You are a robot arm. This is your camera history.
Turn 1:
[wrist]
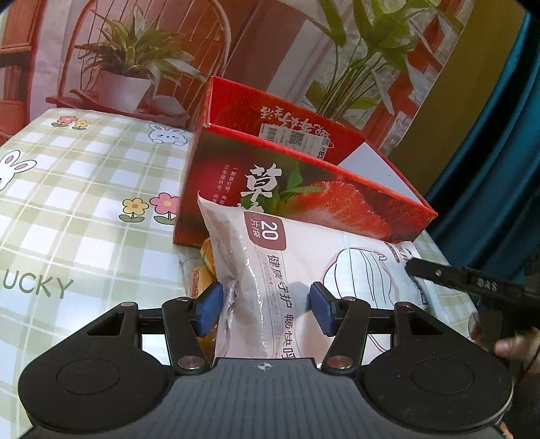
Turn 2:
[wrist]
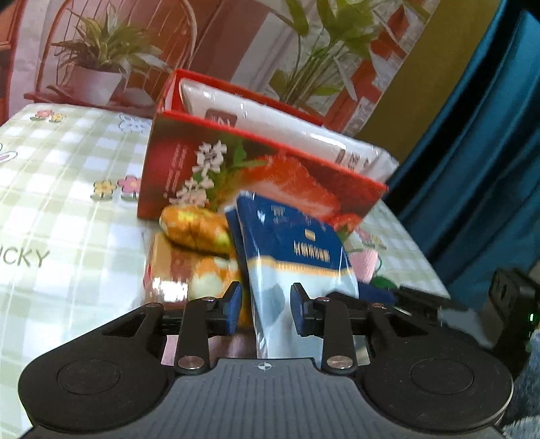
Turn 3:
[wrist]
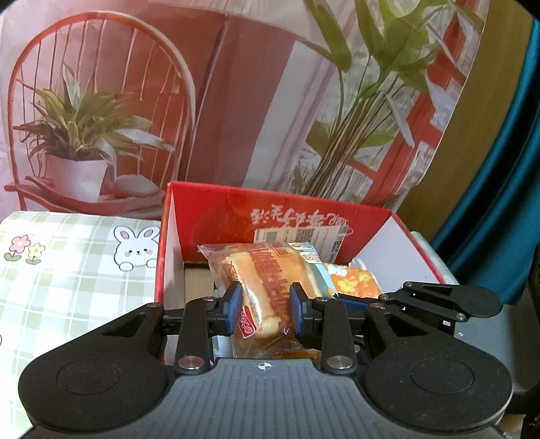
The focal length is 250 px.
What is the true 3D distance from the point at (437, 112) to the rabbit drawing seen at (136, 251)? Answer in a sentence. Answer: As the crow flies, the point at (437, 112) to the rabbit drawing seen at (136, 251) is 59.5 centimetres.
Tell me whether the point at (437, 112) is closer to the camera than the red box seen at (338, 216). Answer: no
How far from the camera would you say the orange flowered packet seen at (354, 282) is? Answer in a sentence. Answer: The camera is separated from the orange flowered packet seen at (354, 282) by 28.3 centimetres.
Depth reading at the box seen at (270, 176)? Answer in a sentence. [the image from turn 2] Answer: The camera's distance to the box seen at (270, 176) comes out to 25.1 centimetres.
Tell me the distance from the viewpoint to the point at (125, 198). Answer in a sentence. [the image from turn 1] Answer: From the lens, the point at (125, 198) is about 24.5 centimetres away.
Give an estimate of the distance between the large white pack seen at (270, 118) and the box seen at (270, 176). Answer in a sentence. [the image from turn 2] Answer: The vector from the large white pack seen at (270, 118) to the box seen at (270, 176) has a length of 5.9 centimetres.
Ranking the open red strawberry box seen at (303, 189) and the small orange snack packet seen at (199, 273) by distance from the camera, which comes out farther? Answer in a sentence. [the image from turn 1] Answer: When the open red strawberry box seen at (303, 189) and the small orange snack packet seen at (199, 273) are compared by camera distance, the farther is the open red strawberry box.
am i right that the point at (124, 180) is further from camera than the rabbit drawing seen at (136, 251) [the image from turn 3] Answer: yes
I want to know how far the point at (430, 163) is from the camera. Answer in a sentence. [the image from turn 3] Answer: The distance between the lens and the point at (430, 163) is 45.4 centimetres.
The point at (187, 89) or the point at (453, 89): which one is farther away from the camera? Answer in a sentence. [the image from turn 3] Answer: Ranking the point at (187, 89) and the point at (453, 89) by depth, the farther comes out as the point at (453, 89).
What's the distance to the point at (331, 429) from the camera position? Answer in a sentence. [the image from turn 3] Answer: The point at (331, 429) lies at roughly 3.8 centimetres from the camera.
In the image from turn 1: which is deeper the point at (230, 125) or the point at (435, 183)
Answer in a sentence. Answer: Between the point at (230, 125) and the point at (435, 183), the more distant from the lens is the point at (435, 183).
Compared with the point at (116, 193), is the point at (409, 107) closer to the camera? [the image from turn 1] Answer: no
